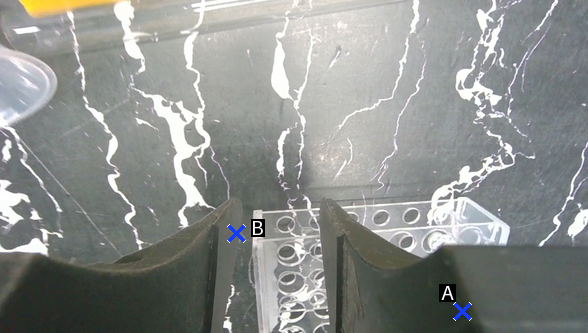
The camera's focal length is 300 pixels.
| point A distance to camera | 1.3 inches |
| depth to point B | 5.6 inches |
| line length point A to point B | 4.7 inches |
